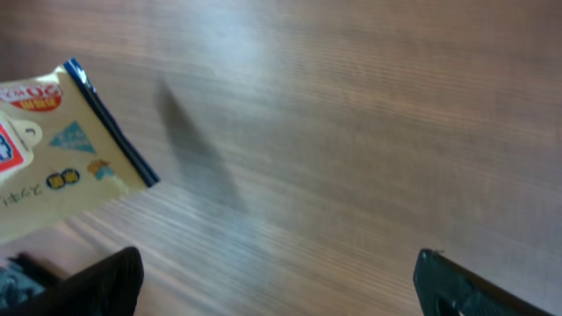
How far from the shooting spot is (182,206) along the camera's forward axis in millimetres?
324

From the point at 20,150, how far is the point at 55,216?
55 millimetres

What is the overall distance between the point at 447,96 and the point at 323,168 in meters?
0.109

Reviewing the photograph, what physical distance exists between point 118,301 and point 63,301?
2.3cm

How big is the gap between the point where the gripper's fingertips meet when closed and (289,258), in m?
0.195

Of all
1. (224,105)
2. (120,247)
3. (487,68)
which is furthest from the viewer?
(120,247)

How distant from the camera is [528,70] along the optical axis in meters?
0.185

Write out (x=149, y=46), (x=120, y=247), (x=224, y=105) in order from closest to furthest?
(x=224, y=105)
(x=149, y=46)
(x=120, y=247)

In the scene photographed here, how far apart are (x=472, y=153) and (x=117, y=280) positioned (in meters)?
0.227

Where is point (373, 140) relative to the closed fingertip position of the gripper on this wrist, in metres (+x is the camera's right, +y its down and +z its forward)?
(0.077, -0.049, 0.135)

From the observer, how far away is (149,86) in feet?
1.033

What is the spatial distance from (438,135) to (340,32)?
0.361ft

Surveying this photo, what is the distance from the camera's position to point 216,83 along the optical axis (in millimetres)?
280

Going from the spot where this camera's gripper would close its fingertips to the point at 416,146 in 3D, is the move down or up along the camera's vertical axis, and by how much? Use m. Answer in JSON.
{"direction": "up", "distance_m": 0.043}

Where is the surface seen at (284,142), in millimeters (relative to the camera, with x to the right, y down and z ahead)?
(6, -13, 261)

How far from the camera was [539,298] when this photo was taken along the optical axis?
7.97 inches

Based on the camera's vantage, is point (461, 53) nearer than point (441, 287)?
No

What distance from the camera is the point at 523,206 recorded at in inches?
7.78

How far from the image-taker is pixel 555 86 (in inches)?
7.14

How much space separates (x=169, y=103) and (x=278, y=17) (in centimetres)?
14.7

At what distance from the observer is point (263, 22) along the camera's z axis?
25.2 cm

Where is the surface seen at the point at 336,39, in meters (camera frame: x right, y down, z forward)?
(0.047, -0.095, 0.230)

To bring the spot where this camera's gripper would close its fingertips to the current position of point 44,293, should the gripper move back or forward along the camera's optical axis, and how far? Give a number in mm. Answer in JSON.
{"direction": "back", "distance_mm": 32}

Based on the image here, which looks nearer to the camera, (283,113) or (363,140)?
(363,140)

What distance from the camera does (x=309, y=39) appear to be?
0.238 m

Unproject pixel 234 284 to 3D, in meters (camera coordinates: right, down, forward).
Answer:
(-0.047, 0.140, 0.311)

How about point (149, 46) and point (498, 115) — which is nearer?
point (498, 115)
